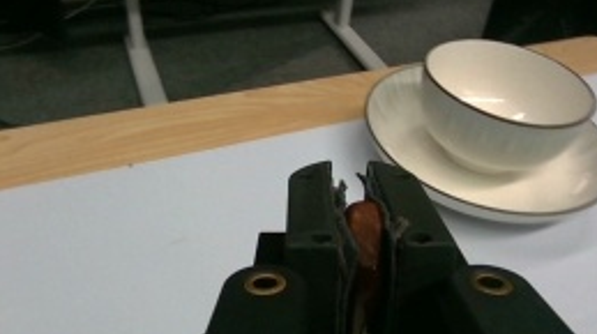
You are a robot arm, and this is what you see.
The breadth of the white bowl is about 11.1 cm.
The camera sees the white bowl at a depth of 38.0 cm.
